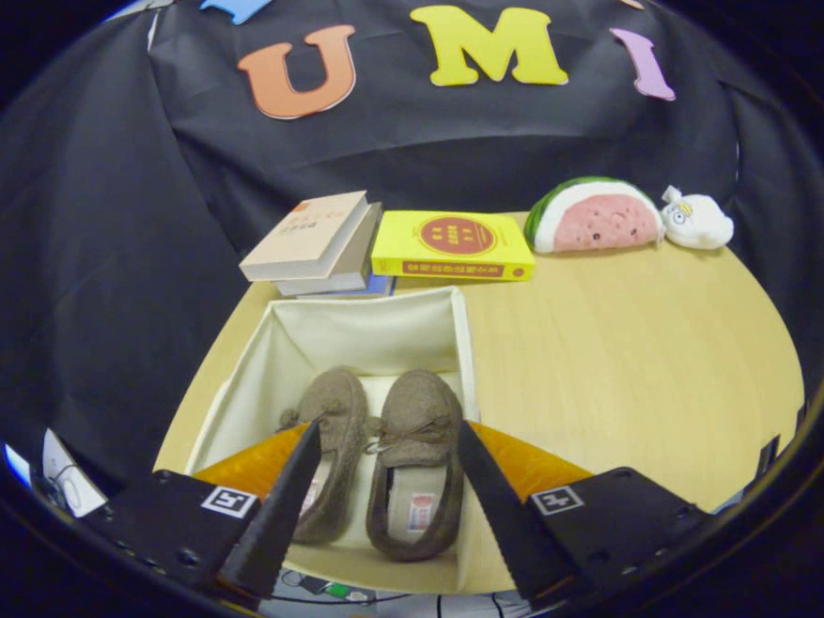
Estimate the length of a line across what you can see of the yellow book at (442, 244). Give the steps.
True size ≈ 26.3 cm
Opposite edges: (375, 241), (528, 248)
Apparent size = √((528 − 375)² + (248 − 241)²) = 153 px
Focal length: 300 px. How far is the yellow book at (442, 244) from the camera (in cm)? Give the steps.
Distance from the camera = focal length × true size ÷ apparent size = 300 × 26.3 ÷ 153 = 51.6 cm
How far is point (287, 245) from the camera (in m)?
0.489
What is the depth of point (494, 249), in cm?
48.0
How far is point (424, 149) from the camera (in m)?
0.696
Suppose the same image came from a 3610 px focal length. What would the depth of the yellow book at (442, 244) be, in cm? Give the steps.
Distance from the camera = focal length × true size ÷ apparent size = 3610 × 26.3 ÷ 153 = 620.5 cm
